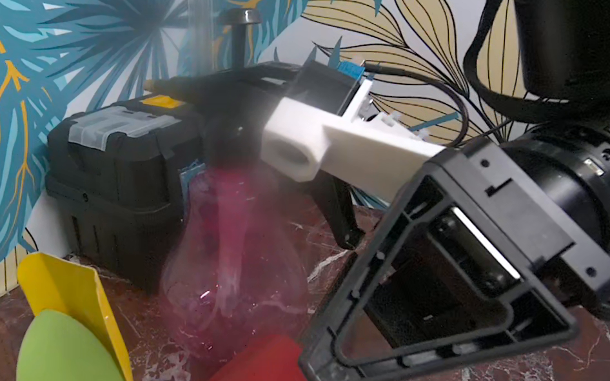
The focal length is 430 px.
deeper of the pink spray bottle near 229,279 and pixel 326,105: pink spray bottle near 229,279
farther from lens, pixel 542,249 or pixel 191,17: pixel 191,17
camera-to-pixel 475,254 distance (centimeters): 16.8
farther of pixel 543,303 and pixel 58,162: pixel 58,162
pixel 528,196 camera distance (centimeters): 17.6
pixel 191,17 to the pink spray bottle near 229,279 straight line (centimeters): 58.8
